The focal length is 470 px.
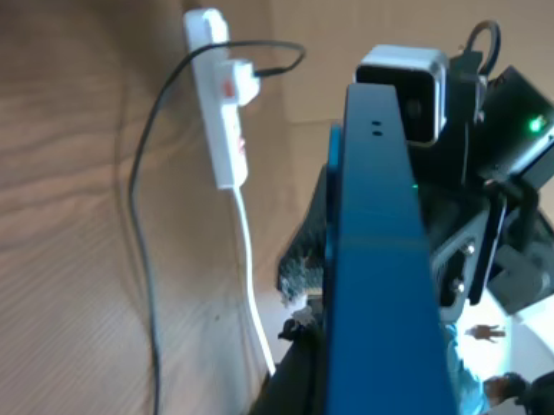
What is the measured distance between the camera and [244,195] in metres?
0.673

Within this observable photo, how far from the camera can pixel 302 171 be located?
1.009m

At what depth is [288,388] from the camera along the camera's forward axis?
70mm

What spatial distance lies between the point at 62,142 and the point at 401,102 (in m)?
0.230

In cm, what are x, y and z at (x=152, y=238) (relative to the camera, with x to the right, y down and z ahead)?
(-10.7, 2.7, 43.2)

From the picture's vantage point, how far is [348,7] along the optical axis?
0.854 m

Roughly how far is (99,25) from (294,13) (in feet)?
1.922

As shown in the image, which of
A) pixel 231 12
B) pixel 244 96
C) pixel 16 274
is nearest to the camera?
pixel 16 274

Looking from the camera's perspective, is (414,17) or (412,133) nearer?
(412,133)

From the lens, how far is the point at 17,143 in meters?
0.295

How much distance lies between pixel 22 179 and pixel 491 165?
282mm

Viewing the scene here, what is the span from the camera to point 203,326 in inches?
20.72

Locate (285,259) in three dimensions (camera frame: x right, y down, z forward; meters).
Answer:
(0.004, 0.022, 0.199)

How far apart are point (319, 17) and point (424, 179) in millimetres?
727

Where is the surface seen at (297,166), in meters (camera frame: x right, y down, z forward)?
(0.046, -0.088, 1.007)

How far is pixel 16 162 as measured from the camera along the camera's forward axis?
0.962 feet

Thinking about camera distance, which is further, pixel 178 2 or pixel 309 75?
pixel 309 75

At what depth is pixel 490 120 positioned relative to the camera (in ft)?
0.905

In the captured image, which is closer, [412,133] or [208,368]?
[412,133]

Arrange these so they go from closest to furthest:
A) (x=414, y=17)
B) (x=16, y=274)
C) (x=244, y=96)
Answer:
(x=16, y=274)
(x=244, y=96)
(x=414, y=17)

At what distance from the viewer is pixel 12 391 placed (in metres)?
0.282

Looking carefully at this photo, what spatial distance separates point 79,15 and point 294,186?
0.669 metres

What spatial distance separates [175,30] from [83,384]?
1.130 ft
